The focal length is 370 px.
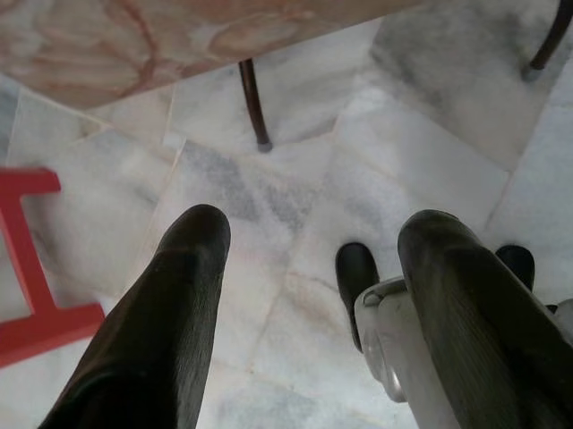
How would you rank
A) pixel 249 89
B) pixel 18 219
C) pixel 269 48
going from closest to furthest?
pixel 269 48, pixel 249 89, pixel 18 219

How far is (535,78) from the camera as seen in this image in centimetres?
61.5

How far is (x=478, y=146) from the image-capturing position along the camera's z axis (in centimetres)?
62.4

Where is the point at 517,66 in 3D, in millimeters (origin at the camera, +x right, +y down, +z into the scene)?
(395, -257, 618)

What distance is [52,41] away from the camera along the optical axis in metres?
0.318

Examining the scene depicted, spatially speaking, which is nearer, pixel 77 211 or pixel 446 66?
pixel 446 66

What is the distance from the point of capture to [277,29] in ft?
1.244

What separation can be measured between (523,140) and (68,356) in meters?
0.918

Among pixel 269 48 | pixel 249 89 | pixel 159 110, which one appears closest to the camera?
pixel 269 48

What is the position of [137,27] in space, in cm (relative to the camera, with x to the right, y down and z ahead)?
(-13.7, -17.1, 32.6)

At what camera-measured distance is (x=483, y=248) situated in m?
0.079

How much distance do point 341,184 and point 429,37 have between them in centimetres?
30.2

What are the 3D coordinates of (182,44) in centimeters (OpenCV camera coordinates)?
(-10.8, -17.4, 36.5)

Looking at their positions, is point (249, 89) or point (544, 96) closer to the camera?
point (249, 89)

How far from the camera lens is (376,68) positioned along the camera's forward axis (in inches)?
25.25

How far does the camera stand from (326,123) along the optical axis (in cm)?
64.8

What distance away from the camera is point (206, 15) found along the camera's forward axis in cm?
33.4

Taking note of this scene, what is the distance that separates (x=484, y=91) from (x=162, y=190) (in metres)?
0.605

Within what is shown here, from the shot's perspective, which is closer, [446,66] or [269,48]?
[269,48]

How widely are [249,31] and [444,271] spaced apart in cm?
36.6

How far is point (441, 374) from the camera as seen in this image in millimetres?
81

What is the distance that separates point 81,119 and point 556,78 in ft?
2.833

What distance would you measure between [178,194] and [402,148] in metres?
0.414
